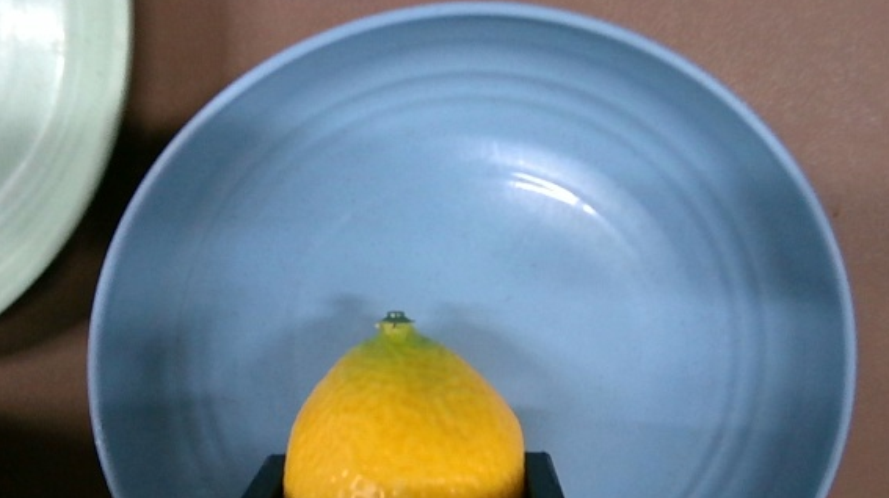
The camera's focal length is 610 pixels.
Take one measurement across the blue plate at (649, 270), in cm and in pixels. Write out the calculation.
Actual span ≈ 18.4 cm
Edge pixels: (103, 270), (850, 298)
Apparent span = √((850 - 103)² + (298 - 270)²) = 748 px
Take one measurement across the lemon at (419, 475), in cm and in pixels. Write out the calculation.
Actual span ≈ 5.2 cm
Edge pixels: (284, 475), (524, 475)
Apparent span = 524 - 284 = 240 px
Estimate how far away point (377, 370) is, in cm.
13.6
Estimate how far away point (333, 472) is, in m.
0.121
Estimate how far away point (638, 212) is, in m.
0.165
